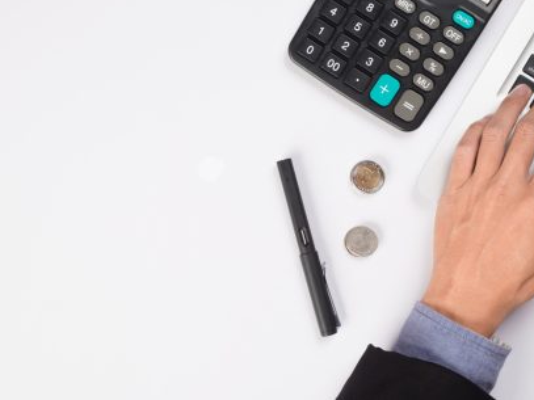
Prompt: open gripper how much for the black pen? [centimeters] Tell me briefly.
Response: Close to 1.2 cm.

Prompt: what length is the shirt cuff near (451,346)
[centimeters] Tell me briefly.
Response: About 8.0 cm.

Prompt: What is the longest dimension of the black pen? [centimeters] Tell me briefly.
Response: I'd put the black pen at 13.9 cm.

